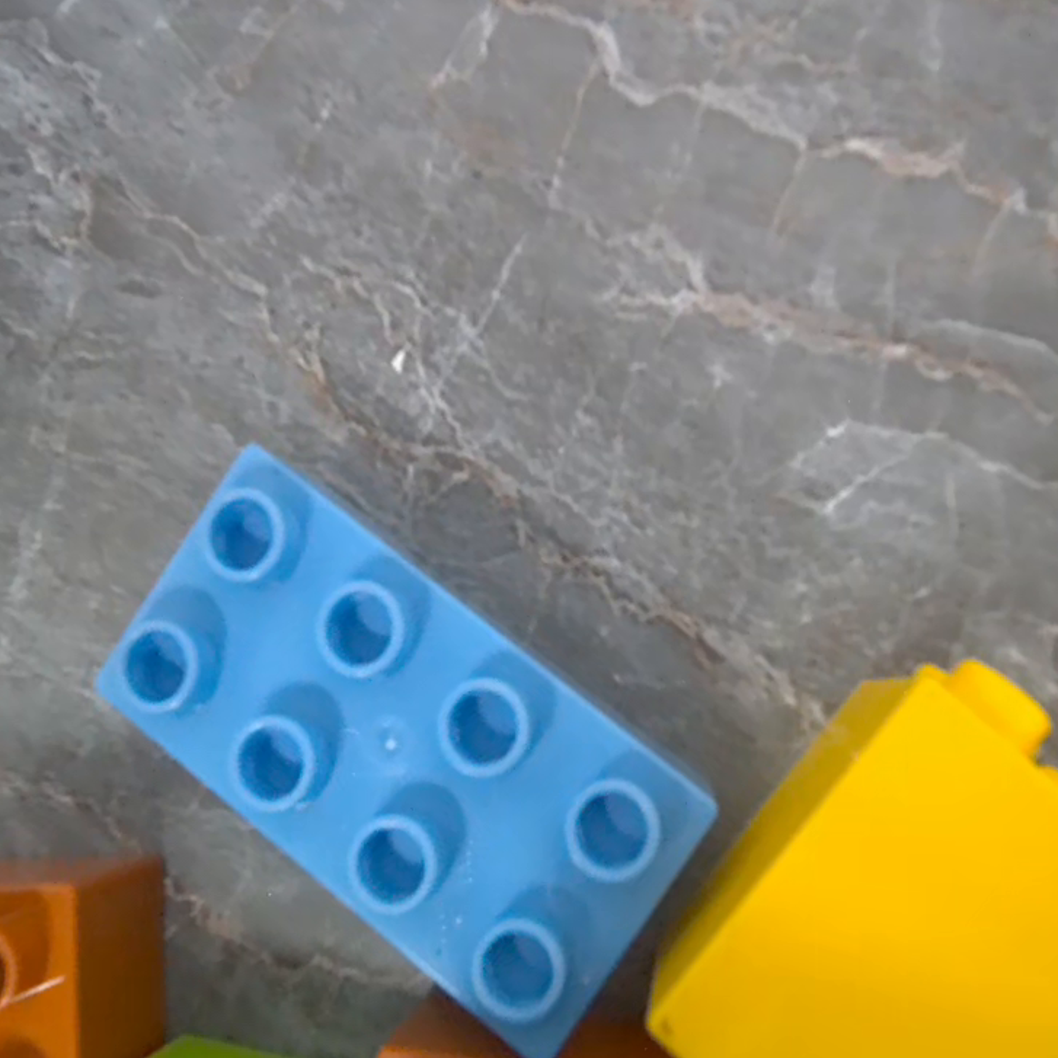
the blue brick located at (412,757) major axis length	63 mm.
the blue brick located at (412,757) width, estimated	31 mm.
